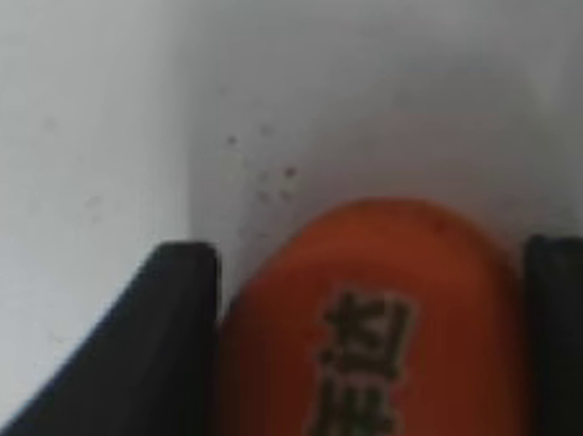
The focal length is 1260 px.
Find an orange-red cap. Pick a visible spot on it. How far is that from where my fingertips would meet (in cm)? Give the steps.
Where the fingertips would meet: pixel (377, 333), depth ~ 12.1 cm
Orange-red cap: pixel (372, 380), depth ~ 10.6 cm
Forward = object depth - fingertip depth = 10.6 - 12.1 = -1.5 cm
Right of the fingertips ~ 0.0 cm
Down from the fingertips ~ 0.1 cm
Total distance = sqrt(forward**2 + right**2 + down**2) = sqrt((-1.5)**2 + 0.0**2 + 0.1**2) = 1.5 cm
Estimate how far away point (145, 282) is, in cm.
10.6
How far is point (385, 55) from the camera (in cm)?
12.1
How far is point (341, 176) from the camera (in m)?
0.125
